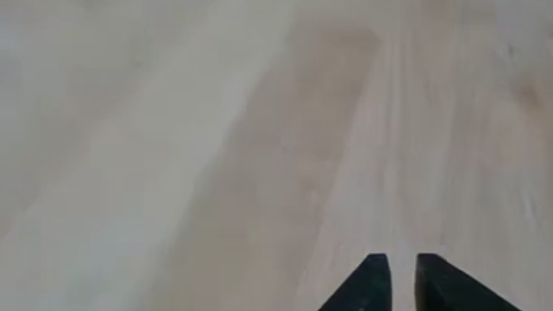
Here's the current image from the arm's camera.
Query: Which object has the greater depth, pixel (55, 39) or pixel (313, 182)?
Result: Pixel (55, 39)
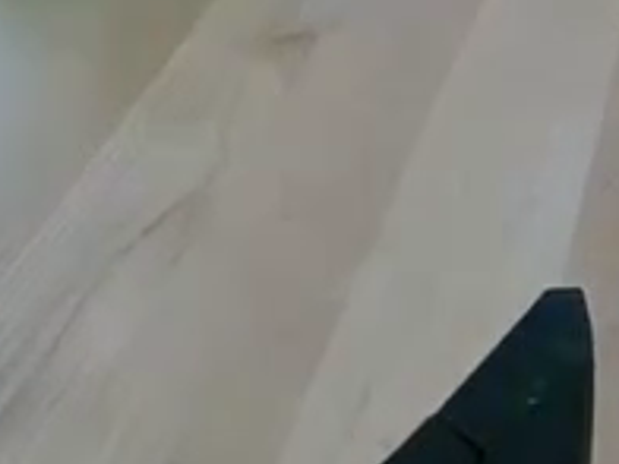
Query: Which object has the greater depth, pixel (386, 374) or pixel (497, 149)?
Result: Pixel (497, 149)
